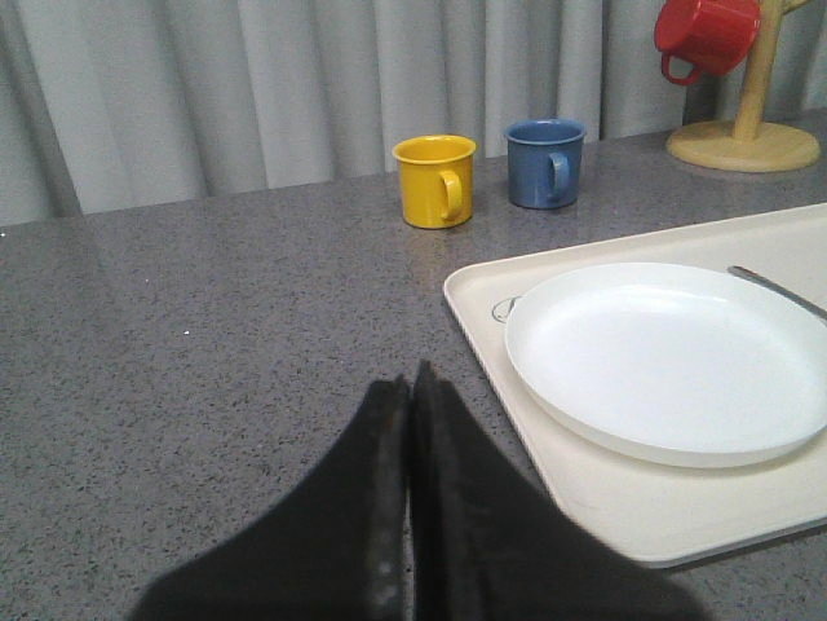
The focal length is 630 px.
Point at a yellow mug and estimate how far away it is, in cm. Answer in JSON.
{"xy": [434, 162], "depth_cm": 56.0}
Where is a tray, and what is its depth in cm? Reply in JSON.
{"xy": [664, 516], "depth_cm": 29.5}
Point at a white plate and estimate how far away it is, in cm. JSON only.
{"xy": [679, 365], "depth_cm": 38.8}
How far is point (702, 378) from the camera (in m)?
0.375
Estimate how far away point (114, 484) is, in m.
0.339
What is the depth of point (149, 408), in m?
0.393
